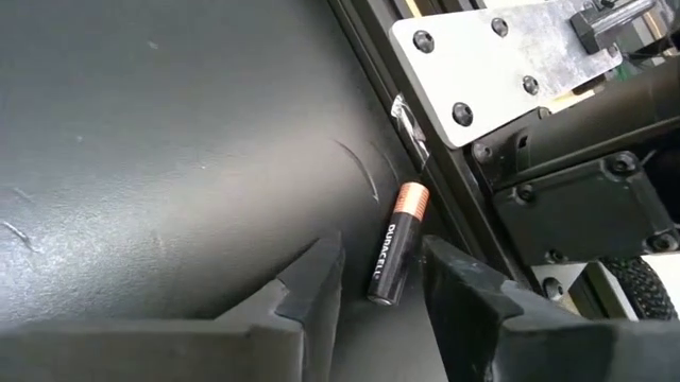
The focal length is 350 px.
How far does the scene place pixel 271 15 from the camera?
0.378ft

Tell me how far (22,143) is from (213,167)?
41mm

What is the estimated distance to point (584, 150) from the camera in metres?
0.087

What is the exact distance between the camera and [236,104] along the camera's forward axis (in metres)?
0.103

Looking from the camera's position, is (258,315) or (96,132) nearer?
(258,315)

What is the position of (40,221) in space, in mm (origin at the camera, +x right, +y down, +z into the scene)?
(-67, 6, 76)

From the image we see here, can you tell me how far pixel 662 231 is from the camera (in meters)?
0.080

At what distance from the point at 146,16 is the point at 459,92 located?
0.095 meters

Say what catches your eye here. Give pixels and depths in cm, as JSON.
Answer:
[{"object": "black copper-capped battery", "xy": [393, 243], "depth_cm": 10.7}, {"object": "tabletop", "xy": [159, 159], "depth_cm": 9.0}]

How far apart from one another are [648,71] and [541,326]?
0.076 metres

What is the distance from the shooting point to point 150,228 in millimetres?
86

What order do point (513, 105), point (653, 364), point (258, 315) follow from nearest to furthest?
1. point (653, 364)
2. point (258, 315)
3. point (513, 105)

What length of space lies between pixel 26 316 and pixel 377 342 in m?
0.087

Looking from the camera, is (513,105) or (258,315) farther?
(513,105)

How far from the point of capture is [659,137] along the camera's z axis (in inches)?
2.91

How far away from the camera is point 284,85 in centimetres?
11.2

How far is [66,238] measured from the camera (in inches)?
3.04

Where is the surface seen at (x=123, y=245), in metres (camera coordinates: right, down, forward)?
(-0.052, 0.013, 0.082)
